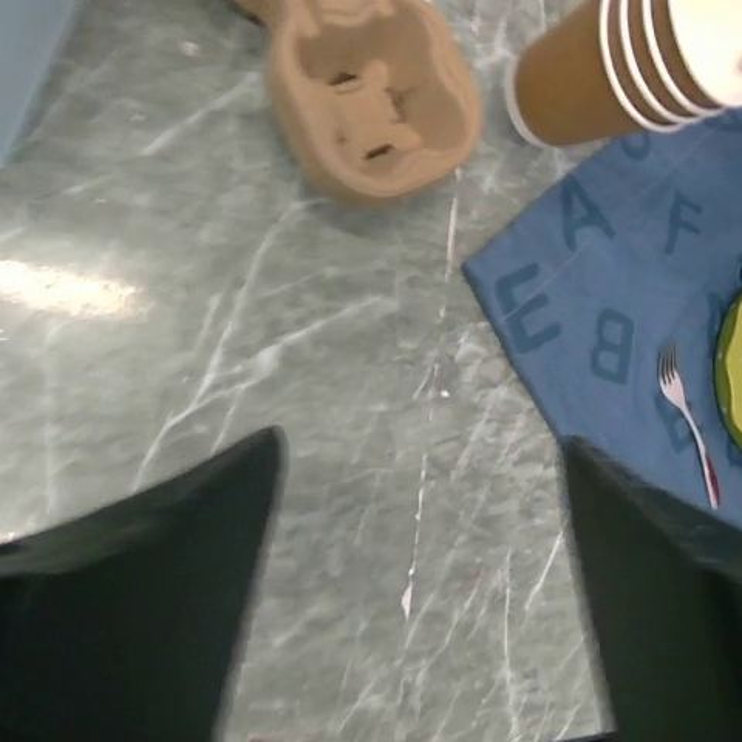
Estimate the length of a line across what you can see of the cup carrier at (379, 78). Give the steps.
Physical size ≈ 11.1 cm
Edges: (274, 114), (460, 51)
Size in pixels = √((460 − 274)² + (114 − 51)²) = 196 px
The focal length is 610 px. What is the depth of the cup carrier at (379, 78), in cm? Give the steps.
Distance from the camera = focal length × physical size ÷ size in pixels = 610 × 11.1 ÷ 196 = 34.5 cm
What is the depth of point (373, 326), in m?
0.39
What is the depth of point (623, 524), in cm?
10.1
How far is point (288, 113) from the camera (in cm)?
30.8
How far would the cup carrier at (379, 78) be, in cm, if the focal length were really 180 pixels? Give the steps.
Distance from the camera = focal length × physical size ÷ size in pixels = 180 × 11.1 ÷ 196 = 10.2 cm
